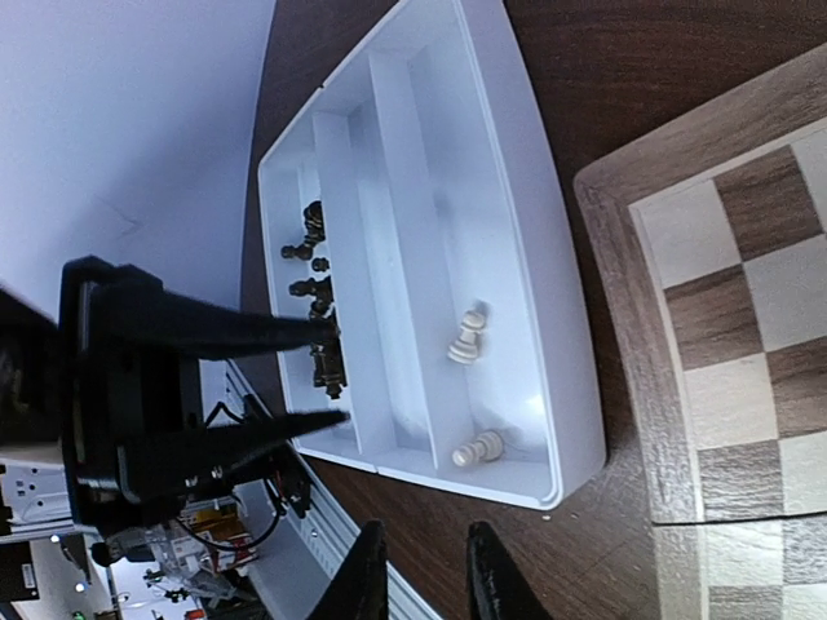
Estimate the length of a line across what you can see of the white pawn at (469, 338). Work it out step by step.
Real span ~ 2.9 cm
Endpoints: (458, 362), (481, 313)
Span in the image = sqrt((481 - 458)**2 + (362 - 313)**2) = 54 px
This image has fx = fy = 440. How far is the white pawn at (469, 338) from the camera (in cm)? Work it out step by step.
Distance = focal length * real span / span in the image = 440 * 2.9 / 54 = 23.6 cm
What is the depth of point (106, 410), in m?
0.11
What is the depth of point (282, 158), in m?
0.37
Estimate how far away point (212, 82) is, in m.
0.49
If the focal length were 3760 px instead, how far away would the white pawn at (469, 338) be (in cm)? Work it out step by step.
Distance = focal length * real span / span in the image = 3760 * 2.9 / 54 = 201.9 cm
